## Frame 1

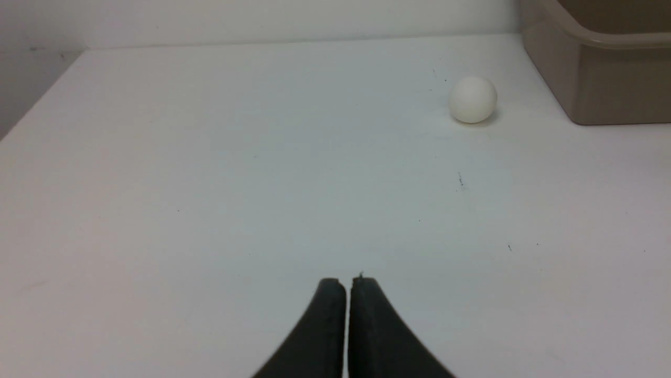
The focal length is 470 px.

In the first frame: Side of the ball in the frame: right.
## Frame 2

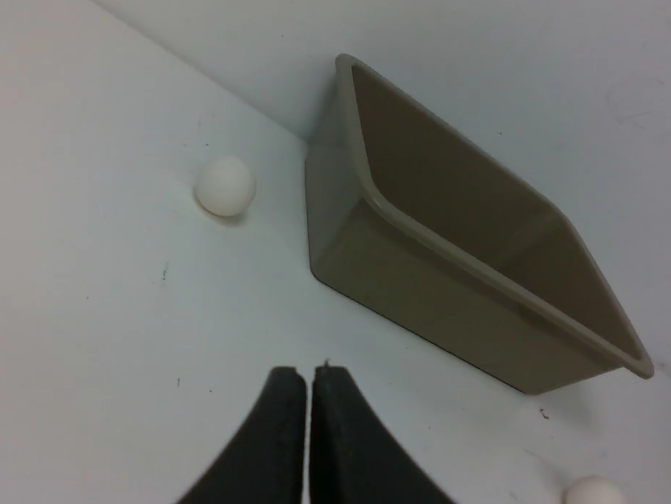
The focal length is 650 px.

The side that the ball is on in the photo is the left.
